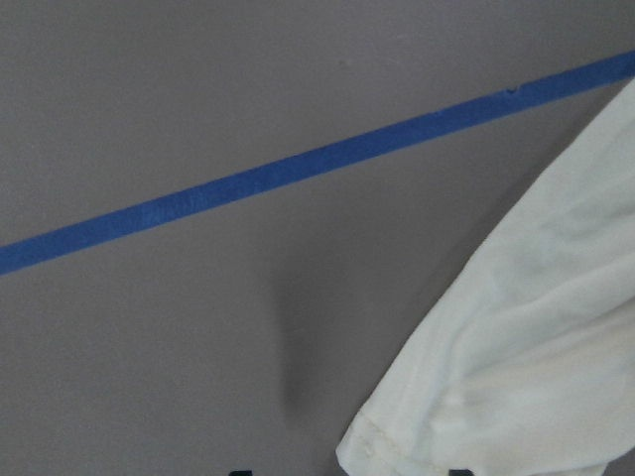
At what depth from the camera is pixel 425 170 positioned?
180mm

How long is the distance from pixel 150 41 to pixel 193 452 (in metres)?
0.157

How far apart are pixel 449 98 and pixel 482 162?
2.8cm

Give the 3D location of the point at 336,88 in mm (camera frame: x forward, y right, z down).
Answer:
(178, 7, -59)

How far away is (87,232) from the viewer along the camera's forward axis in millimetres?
174

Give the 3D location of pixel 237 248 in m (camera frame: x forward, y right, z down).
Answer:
(0.176, -0.031, 0.003)

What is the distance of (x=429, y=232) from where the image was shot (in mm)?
180

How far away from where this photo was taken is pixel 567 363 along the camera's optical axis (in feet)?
0.580

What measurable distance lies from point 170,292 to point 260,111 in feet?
0.253

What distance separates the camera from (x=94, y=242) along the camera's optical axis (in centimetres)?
17.4

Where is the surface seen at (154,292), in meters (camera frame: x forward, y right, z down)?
(0.175, -0.062, 0.019)

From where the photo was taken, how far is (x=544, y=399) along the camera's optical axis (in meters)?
0.176

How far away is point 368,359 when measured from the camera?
17.8 cm

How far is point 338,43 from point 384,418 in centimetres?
14.4

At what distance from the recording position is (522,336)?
0.177m

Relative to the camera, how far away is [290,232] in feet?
0.581

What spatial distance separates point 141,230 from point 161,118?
4.3 centimetres

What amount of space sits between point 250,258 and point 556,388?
127 millimetres
